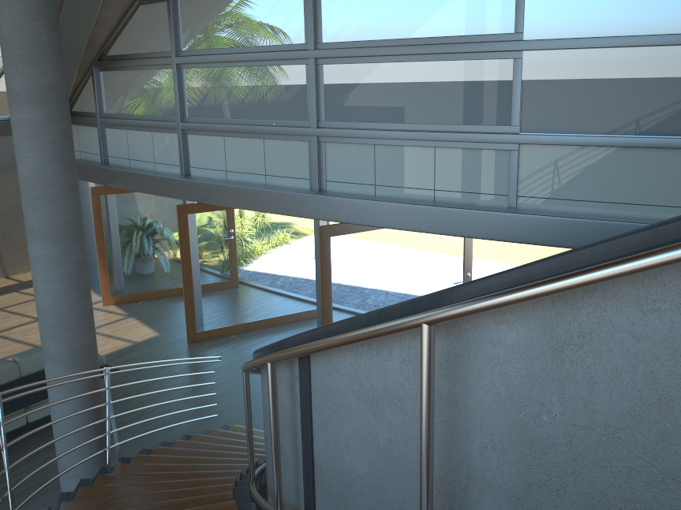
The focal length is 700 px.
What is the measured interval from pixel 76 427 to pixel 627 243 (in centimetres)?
472

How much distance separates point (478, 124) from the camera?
708cm

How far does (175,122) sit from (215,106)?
0.87 m

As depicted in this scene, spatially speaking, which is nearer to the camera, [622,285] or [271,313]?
[622,285]

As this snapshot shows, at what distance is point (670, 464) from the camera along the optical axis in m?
1.54

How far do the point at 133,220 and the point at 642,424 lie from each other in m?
10.8

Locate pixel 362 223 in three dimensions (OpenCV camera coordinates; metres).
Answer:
(0.25, -0.35, 7.79)

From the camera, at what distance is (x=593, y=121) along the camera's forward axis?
255 inches

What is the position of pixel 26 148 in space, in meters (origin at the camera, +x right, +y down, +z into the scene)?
(-2.09, -0.71, 4.70)

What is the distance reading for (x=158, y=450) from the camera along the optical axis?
5.78 metres

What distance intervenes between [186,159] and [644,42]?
6.22 metres

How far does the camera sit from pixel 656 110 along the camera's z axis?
6.20 meters

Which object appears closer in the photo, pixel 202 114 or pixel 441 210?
pixel 441 210

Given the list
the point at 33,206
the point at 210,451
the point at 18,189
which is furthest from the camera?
the point at 18,189

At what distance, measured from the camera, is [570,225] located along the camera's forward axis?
6523 millimetres

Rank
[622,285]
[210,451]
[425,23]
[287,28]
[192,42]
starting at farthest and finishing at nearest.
1. [192,42]
2. [287,28]
3. [425,23]
4. [210,451]
5. [622,285]

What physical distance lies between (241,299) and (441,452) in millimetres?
8228

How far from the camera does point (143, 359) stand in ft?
30.6

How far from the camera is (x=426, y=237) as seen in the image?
8690mm

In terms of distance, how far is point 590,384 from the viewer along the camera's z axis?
64.5 inches

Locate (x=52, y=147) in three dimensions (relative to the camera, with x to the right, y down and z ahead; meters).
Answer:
(-1.93, -0.72, 4.73)

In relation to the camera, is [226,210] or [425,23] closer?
[425,23]

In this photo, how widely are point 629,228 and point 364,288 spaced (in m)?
3.18
